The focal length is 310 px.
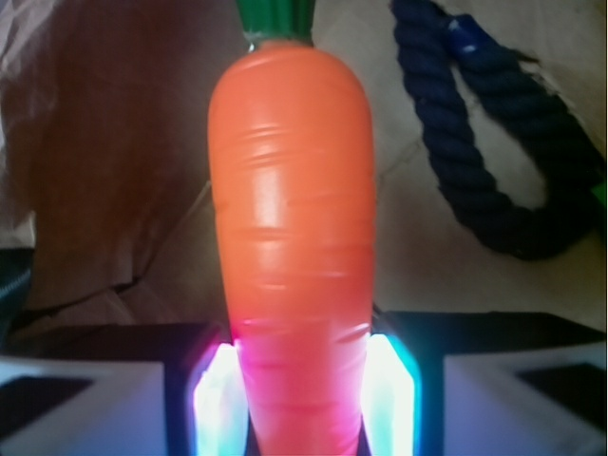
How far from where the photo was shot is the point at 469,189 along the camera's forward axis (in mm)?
114

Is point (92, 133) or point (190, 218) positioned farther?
point (190, 218)

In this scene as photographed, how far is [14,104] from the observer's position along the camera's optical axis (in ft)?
0.235

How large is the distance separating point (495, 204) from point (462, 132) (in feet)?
0.095

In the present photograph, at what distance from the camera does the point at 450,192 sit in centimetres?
12.0

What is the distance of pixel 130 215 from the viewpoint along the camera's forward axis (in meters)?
0.154

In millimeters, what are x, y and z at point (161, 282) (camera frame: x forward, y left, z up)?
(175, 72, -28)

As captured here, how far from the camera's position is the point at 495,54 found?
10.0cm

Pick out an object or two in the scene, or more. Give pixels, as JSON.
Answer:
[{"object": "dark blue rope", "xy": [484, 151]}, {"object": "carrot", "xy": [290, 237]}]

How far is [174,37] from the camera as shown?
123 millimetres

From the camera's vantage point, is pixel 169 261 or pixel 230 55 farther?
pixel 169 261

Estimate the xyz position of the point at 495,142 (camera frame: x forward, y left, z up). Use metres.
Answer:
(0.116, -0.080, 0.034)

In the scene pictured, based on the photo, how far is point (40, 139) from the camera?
0.082 m

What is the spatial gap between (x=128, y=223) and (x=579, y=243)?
7.77 inches

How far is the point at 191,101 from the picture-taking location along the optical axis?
144mm

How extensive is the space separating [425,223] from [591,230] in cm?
6.1

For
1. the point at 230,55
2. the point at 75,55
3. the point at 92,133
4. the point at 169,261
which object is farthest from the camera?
the point at 169,261

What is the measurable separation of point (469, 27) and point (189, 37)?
10.8 centimetres
